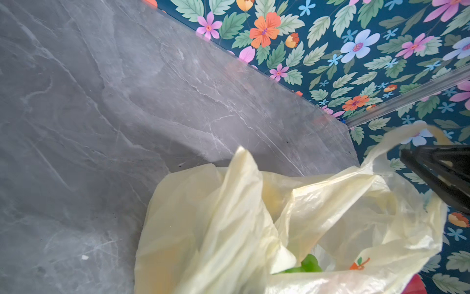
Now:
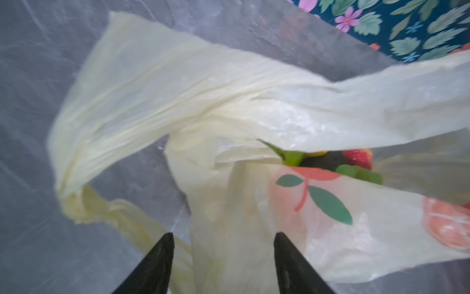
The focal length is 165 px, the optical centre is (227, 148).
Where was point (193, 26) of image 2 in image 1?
[128, 88]
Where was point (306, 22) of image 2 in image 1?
[246, 75]
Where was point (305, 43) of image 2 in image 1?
[246, 97]
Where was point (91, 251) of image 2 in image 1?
out of view
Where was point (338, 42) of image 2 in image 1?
[272, 93]
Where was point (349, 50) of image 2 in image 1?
[281, 99]
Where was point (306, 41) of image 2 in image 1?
[247, 94]
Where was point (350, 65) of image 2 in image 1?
[283, 114]
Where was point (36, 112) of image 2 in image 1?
out of view
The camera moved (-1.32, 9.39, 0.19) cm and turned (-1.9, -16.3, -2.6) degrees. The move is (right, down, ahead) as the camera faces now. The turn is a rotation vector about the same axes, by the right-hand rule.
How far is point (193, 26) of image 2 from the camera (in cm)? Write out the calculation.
In image 1: (128, 88)
Lens distortion: small, but non-square pixels can throw off triangulation
Depth by eye ≈ 27.8 cm
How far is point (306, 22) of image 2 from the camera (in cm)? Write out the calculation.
In image 1: (246, 75)
Lens distortion: small, but non-square pixels can throw off triangulation
Depth by eye ≈ 39.6 cm
